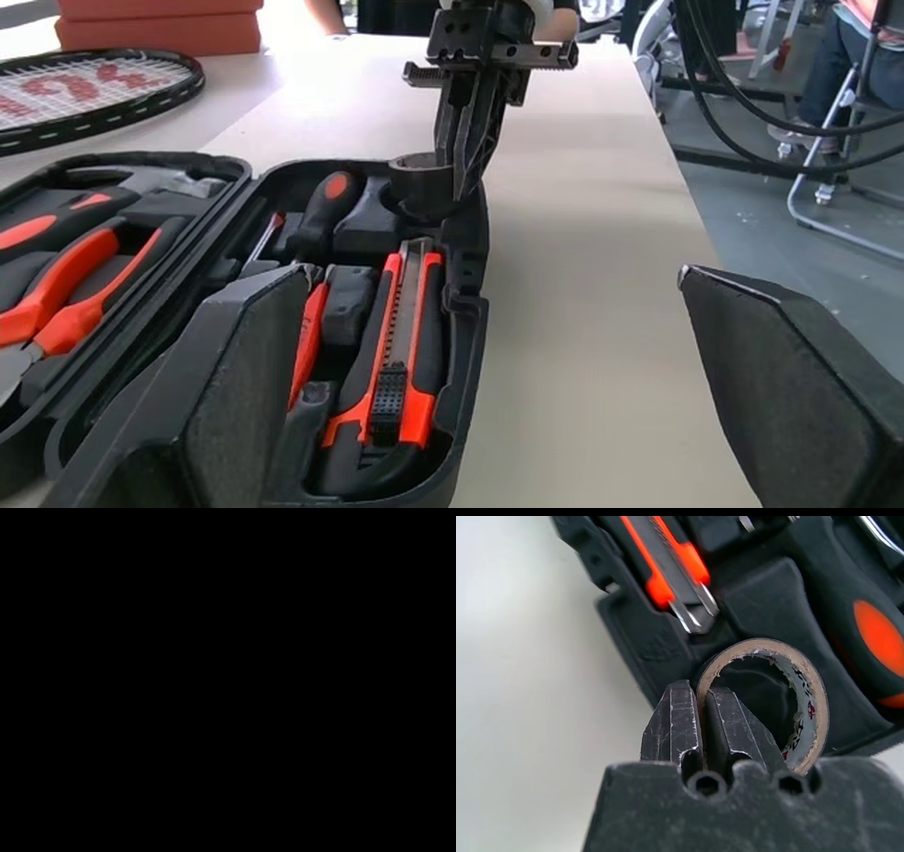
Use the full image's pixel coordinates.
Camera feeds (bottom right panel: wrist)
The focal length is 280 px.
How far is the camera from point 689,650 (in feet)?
0.40

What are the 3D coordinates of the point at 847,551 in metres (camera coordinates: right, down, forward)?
(0.078, -0.060, 0.125)

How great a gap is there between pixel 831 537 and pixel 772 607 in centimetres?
4.1

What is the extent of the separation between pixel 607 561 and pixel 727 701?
0.293 feet

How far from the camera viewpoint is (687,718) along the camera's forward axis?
72 millimetres

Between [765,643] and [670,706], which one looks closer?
[670,706]

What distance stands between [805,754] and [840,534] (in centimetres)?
10.3

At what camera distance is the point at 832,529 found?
0.398 ft

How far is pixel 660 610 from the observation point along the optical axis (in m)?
0.13

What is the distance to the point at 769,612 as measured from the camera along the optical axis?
11.8 centimetres

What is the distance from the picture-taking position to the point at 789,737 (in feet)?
0.38

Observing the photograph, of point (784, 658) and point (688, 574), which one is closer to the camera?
point (784, 658)

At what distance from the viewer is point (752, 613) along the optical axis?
0.12 m

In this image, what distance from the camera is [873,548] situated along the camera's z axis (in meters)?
0.12

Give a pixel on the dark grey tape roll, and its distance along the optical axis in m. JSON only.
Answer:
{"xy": [810, 705], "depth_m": 0.102}

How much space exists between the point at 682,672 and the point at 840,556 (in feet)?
0.28

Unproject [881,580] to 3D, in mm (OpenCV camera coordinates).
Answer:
(92, -45, 122)

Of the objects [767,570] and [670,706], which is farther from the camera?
[767,570]
